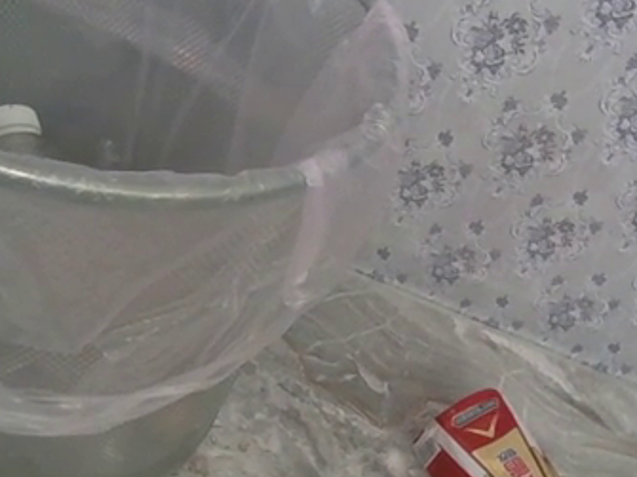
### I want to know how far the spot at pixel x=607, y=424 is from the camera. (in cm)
61.4cm

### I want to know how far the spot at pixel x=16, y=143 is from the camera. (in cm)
45.7cm

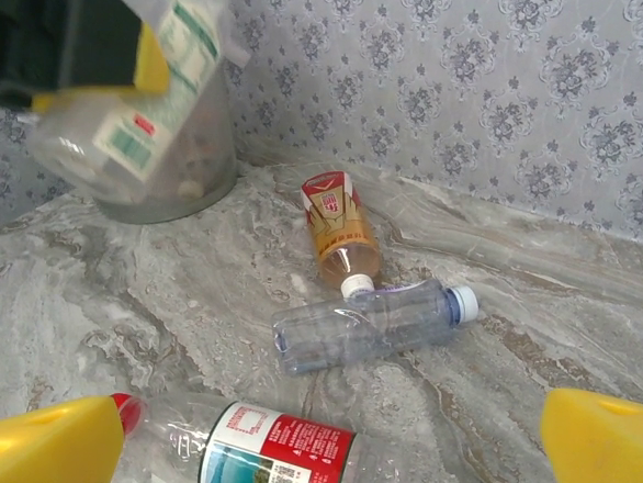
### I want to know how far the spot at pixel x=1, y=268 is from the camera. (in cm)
52.9cm

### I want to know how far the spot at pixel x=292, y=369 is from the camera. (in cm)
36.4cm

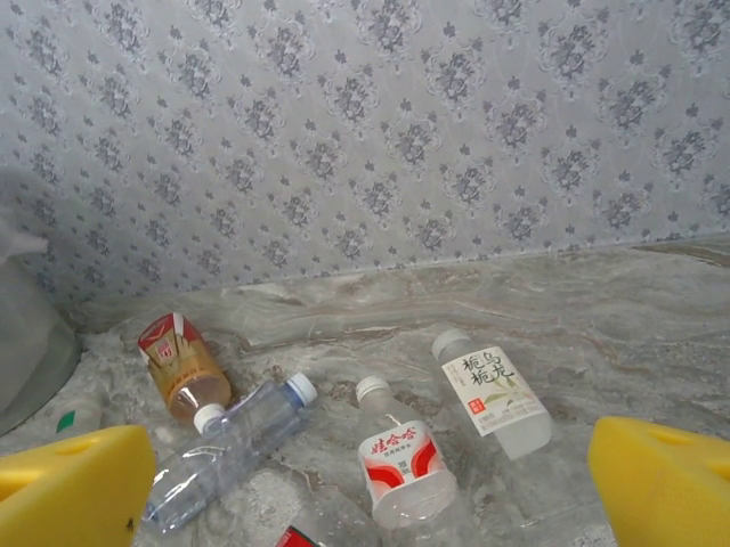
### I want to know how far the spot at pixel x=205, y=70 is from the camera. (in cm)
50.7cm

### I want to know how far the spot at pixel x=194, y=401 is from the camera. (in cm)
44.9cm

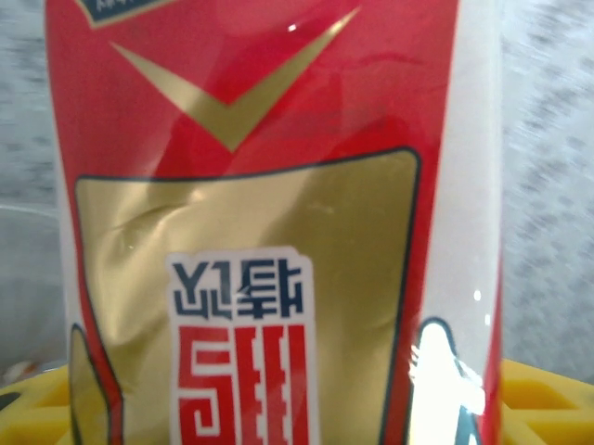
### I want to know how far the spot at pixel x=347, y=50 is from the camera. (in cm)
5.9cm

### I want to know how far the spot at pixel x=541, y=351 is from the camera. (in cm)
71.1cm

